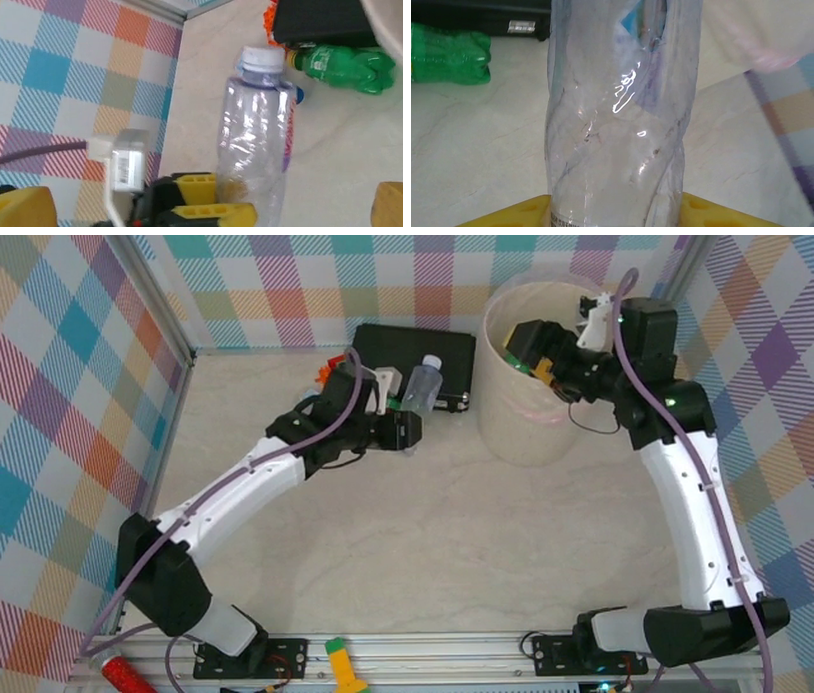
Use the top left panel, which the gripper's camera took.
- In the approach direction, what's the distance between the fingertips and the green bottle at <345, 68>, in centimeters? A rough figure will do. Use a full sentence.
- Looking down the gripper's axis, the fingertips are behind the green bottle at <345, 68> by 36 centimeters.
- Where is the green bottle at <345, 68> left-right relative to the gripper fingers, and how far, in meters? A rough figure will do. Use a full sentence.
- The left/right gap between the gripper fingers and the green bottle at <345, 68> measures 0.18 meters to the right.
